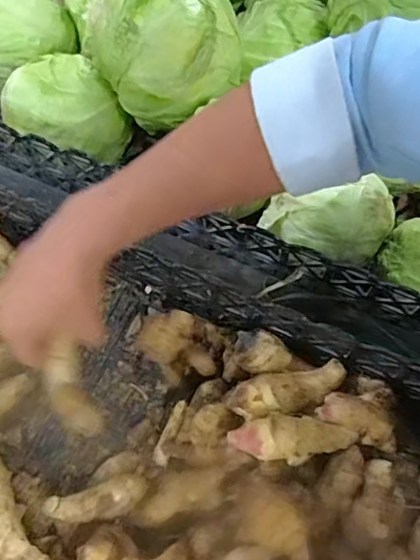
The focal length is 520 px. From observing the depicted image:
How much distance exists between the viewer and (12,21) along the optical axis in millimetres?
575

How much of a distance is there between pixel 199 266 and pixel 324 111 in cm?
27.4

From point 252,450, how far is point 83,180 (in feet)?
1.02

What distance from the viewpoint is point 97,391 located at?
0.52 metres

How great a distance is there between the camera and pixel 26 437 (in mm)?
512

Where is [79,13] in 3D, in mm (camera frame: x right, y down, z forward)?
(-152, -312, 603)

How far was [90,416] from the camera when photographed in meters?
0.38

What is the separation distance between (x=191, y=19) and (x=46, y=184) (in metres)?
0.24

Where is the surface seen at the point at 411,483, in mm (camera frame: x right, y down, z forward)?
(182, 183, 469)

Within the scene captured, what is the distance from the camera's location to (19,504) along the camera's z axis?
0.48 meters

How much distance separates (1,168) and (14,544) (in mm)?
385

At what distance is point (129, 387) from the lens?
1.717ft

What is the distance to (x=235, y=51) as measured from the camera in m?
0.51

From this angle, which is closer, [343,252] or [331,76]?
[331,76]

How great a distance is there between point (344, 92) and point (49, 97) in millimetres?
339

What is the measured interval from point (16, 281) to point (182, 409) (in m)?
0.19

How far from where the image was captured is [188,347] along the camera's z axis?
50.8cm

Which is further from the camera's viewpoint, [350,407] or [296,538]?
[350,407]

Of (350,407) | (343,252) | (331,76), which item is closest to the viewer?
(331,76)

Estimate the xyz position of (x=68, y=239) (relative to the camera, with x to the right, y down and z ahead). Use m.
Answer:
(-0.092, -0.027, 0.345)

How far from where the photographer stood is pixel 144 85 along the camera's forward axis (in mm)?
489

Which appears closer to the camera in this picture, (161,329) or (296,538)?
(296,538)

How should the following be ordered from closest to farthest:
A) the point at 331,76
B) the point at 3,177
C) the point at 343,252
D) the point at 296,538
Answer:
the point at 331,76 → the point at 296,538 → the point at 343,252 → the point at 3,177
